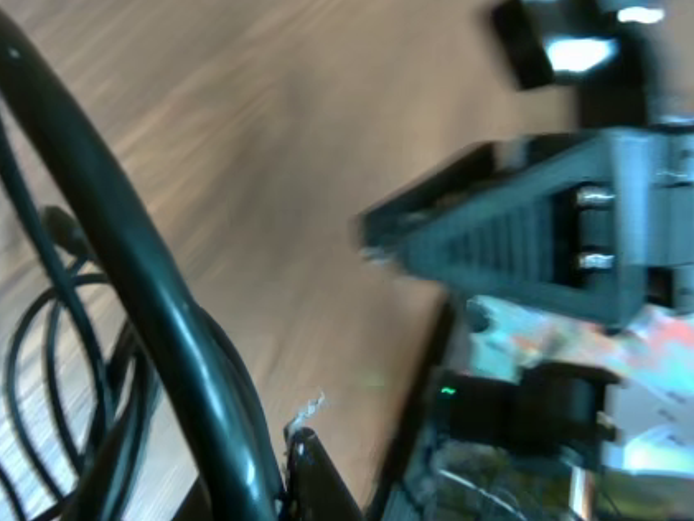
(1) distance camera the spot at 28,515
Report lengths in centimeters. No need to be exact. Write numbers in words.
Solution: twenty-one centimetres
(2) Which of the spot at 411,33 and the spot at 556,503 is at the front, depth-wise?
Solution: the spot at 411,33
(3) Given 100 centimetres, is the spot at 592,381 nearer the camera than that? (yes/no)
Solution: yes
